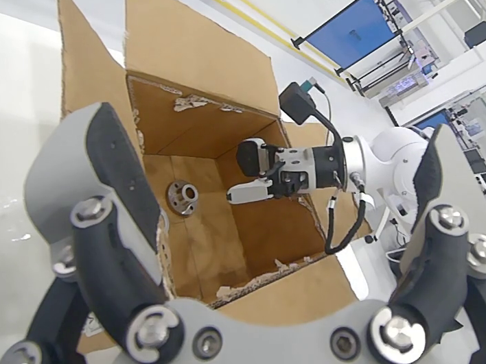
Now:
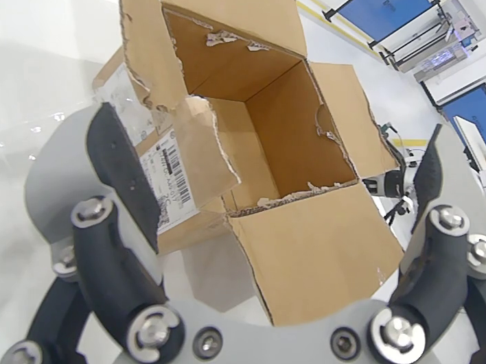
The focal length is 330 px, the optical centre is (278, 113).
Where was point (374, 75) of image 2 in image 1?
[341, 100]
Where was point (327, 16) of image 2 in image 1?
[296, 43]
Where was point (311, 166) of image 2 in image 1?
[282, 223]
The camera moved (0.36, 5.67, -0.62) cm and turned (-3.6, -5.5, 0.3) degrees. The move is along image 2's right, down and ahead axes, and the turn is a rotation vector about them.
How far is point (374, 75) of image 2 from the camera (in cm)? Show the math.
Same point in image 1: (341, 100)
Lens distortion: small
With the camera's turn undone = (341, 100) rotated by (3.6, 5.5, -0.3) degrees = (375, 78)
Shift in y = 78 − 75 = 3 px, too small to triangulate
Depth ≈ 412.7 cm
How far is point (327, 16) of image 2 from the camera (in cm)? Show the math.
Same point in image 1: (296, 43)
Lens distortion: small
With the camera's turn undone = (296, 43) rotated by (3.6, 5.5, -0.3) degrees = (328, 20)
Shift in y = 20 − 16 = 4 px, too small to triangulate
Depth ≈ 367.6 cm
